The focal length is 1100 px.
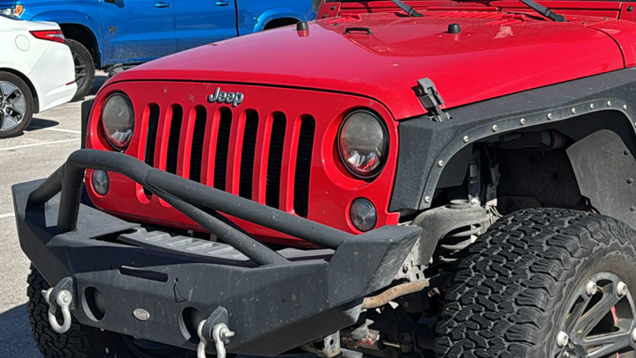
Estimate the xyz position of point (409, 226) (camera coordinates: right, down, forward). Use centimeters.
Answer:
(25, 13, 297)

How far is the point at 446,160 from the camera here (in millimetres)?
3031

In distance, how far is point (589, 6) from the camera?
13.3 feet

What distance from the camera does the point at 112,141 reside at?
3828 millimetres

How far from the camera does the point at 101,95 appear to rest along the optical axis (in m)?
3.84

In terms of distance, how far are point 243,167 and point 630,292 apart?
1280 mm

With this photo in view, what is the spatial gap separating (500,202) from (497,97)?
71 cm

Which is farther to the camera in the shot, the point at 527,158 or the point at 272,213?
the point at 527,158

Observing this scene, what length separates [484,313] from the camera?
119 inches

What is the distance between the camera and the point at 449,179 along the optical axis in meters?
3.39

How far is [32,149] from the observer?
1124 centimetres

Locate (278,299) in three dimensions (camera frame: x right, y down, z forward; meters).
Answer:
(-0.10, 0.32, 2.93)

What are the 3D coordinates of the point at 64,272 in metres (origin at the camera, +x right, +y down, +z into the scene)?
(-0.75, 0.28, 3.43)

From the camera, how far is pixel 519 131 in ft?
11.3

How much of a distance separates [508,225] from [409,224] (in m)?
0.38

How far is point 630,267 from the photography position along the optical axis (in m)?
3.35

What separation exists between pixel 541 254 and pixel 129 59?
12.9m

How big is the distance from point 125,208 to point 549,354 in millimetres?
1508

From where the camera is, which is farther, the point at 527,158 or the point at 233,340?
the point at 527,158

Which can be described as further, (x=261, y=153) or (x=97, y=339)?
(x=97, y=339)

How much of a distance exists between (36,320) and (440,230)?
1677 mm
